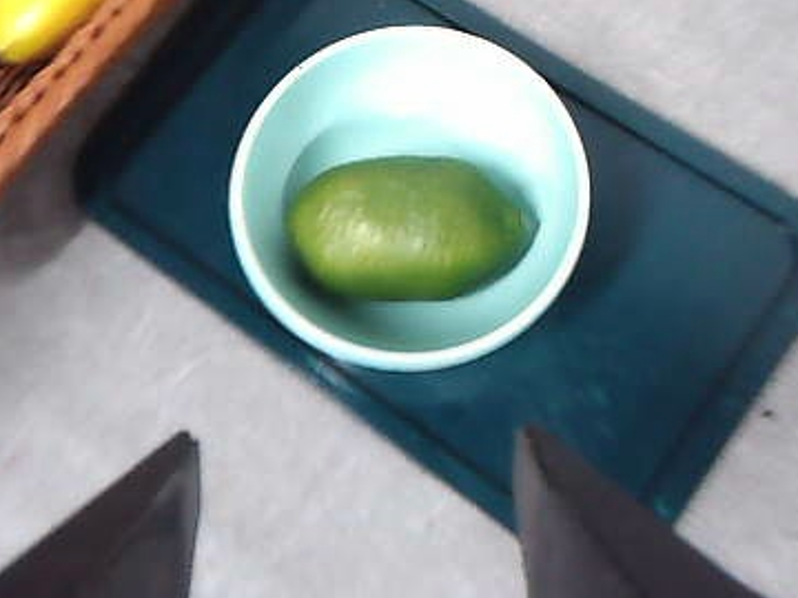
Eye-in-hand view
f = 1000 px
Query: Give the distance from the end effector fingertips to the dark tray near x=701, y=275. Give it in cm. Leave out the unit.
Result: 28.1
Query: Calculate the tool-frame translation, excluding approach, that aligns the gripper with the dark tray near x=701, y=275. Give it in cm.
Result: 13.0 to the right, 8.1 down
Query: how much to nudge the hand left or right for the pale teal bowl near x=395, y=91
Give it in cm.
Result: 1.6 to the right
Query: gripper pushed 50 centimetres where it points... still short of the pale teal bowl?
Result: no
